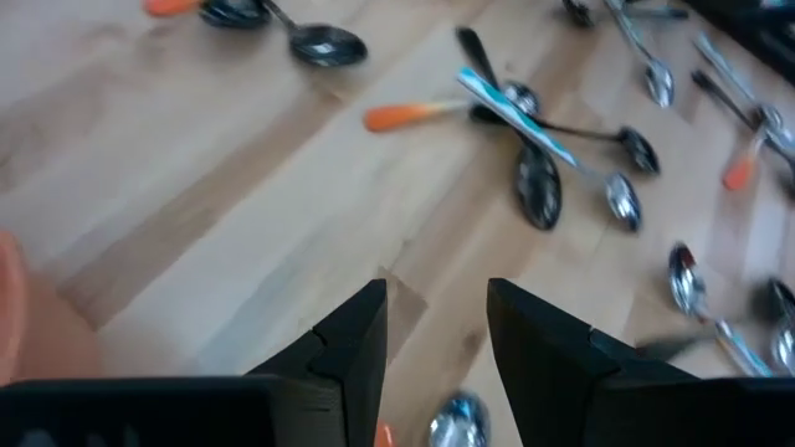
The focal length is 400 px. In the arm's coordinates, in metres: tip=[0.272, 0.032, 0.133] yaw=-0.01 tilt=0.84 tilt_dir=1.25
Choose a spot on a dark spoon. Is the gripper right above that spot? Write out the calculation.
Dark spoon: at (255, 18)
Spot straight below the gripper: (342, 360)
Error right in the image ≈ -0.080 m
Error up in the image ≈ 0.222 m
Image right, in the arm's axes = (cos(yaw), sin(yaw)) = (cos(-0.01), sin(-0.01)) = (1.000, -0.010)
Image up, in the arm's axes = (-sin(yaw), cos(yaw)) = (0.010, 1.000)
Move = error right * image right + error up * image up = -0.080 * (1.000, -0.010) + 0.222 * (0.010, 1.000) = (-0.078, 0.223) m
Goal = tip + move = (0.272, 0.032) + (-0.078, 0.223) = (0.194, 0.255) m
Length of the move = sqrt((-0.078)^2 + 0.223^2) = 0.236 m
Lined up (within 0.02 m)? 0.236 >= 0.02, so no
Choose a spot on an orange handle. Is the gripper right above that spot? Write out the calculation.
Orange handle: at (390, 117)
Spot straight below the gripper: (342, 360)
Error right in the image ≈ 0.023 m
Error up in the image ≈ 0.172 m
Image right, in the arm's axes = (cos(yaw), sin(yaw)) = (cos(-0.01), sin(-0.01)) = (1.000, -0.010)
Image up, in the arm's axes = (-sin(yaw), cos(yaw)) = (0.010, 1.000)
Move = error right * image right + error up * image up = 0.023 * (1.000, -0.010) + 0.172 * (0.010, 1.000) = (0.025, 0.172) m
Goal = tip + move = (0.272, 0.032) + (0.025, 0.172) = (0.297, 0.204) m
Length of the move = sqrt(0.025^2 + 0.172^2) = 0.174 m
Lined up (within 0.02 m)? 0.174 >= 0.02, so no
